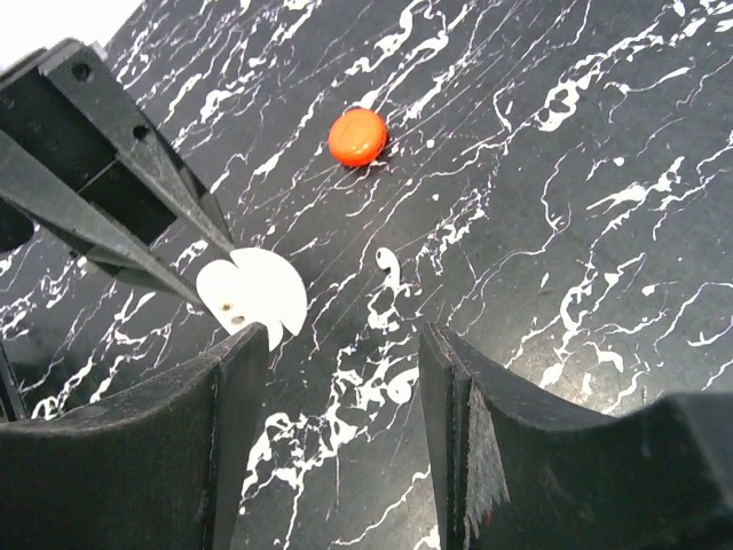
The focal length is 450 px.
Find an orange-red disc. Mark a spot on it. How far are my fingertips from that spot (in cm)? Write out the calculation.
Where the fingertips would meet: pixel (342, 330), depth ≈ 14.9 cm
Orange-red disc: pixel (357, 136), depth ≈ 36.4 cm
Ahead = object depth − fingertip depth = 36.4 − 14.9 = 21.5 cm
Right of the fingertips ≈ 0.0 cm
Down from the fingertips ≈ -13.2 cm
Distance = √(ahead² + right² + down²) = √(21.5² + 0.0² + (-13.2)²) = 25.2 cm
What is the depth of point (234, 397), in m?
0.11
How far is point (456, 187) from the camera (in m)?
0.34
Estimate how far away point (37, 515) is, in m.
0.05
